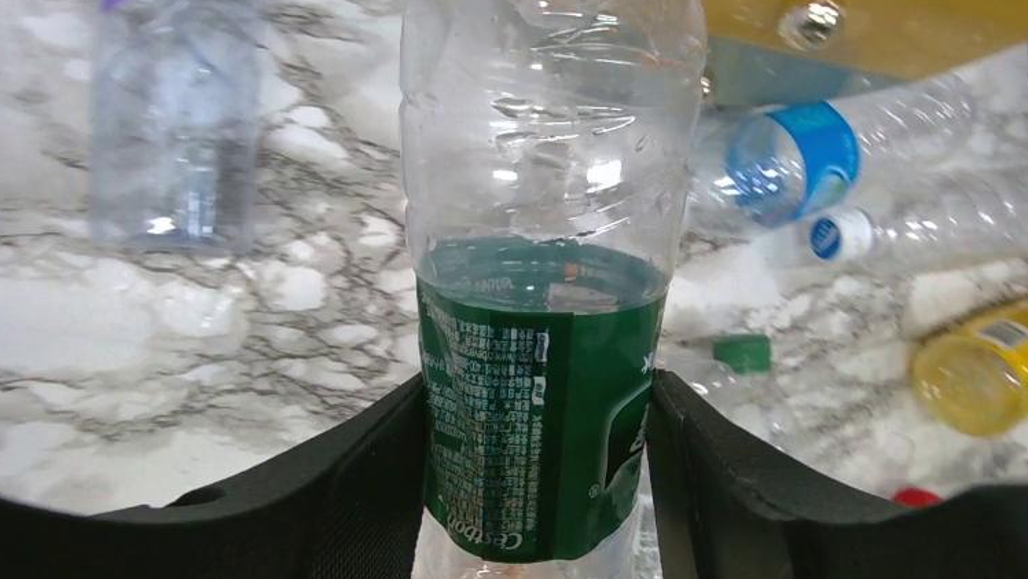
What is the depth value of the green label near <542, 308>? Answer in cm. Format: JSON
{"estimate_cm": 10.2}
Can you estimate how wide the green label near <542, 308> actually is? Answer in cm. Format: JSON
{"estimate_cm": 4.3}
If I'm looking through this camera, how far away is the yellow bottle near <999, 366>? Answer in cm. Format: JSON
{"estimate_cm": 36.0}
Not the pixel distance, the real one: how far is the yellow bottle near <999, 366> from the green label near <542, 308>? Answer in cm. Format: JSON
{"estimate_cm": 37.3}
